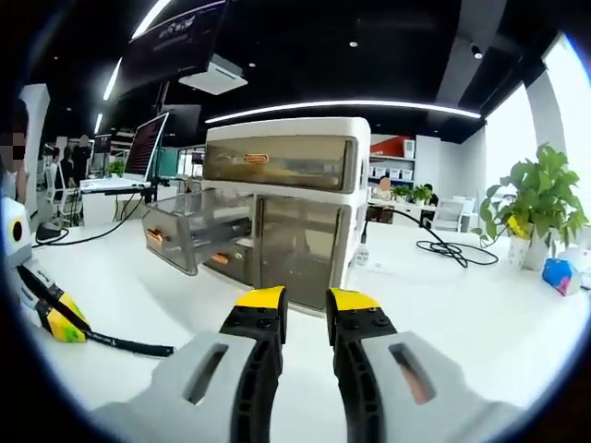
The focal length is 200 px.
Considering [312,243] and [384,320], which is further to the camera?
[312,243]

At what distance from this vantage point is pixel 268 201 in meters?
0.223

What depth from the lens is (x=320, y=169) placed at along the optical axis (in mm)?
197

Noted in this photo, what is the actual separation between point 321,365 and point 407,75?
3.529m

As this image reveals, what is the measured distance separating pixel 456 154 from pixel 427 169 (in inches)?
40.52

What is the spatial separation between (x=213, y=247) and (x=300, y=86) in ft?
12.848

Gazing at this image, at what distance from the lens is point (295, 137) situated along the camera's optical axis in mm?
204

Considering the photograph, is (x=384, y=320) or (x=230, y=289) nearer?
(x=384, y=320)

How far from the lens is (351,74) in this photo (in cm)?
269.1

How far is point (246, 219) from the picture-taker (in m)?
0.237

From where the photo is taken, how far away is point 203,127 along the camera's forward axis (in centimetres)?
454.3

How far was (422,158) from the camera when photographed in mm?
4286

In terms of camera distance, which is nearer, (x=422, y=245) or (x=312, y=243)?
(x=312, y=243)

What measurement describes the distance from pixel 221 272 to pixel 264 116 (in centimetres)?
510.1

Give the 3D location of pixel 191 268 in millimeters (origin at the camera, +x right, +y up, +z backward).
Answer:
(-101, -56, -149)

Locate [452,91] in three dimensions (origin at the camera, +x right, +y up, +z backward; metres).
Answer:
(2.553, 1.963, -2.153)

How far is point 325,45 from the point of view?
6.646 ft
